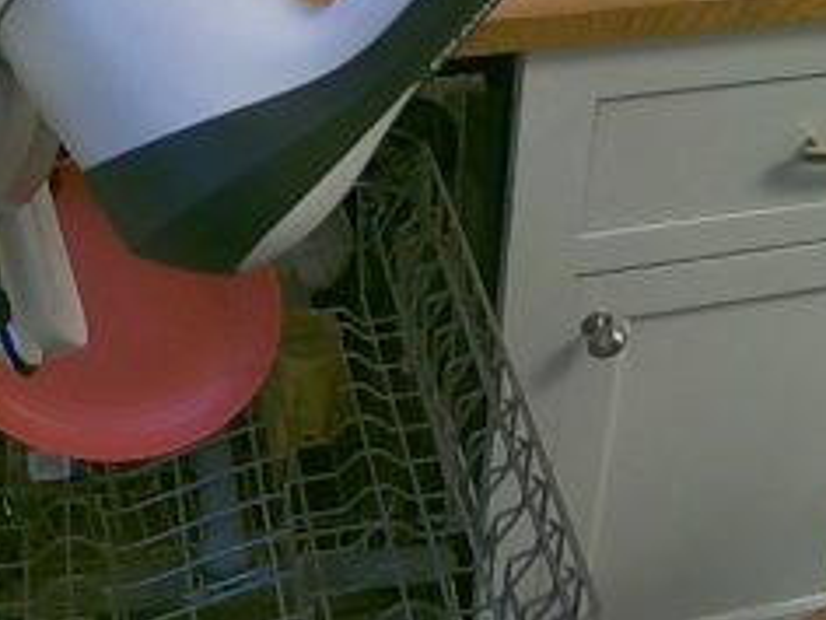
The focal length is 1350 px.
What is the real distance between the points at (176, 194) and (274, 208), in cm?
3.2
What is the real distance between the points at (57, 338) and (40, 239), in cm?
4.5
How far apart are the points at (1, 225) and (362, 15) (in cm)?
22.0
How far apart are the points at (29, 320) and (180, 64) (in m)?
0.187
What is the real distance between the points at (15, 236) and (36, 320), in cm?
3.6
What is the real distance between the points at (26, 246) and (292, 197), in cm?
18.1
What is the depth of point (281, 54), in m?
0.429
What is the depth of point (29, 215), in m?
0.600
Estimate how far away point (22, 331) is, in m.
0.568
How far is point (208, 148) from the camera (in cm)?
42.3
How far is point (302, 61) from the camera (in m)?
0.426
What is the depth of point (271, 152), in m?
0.423
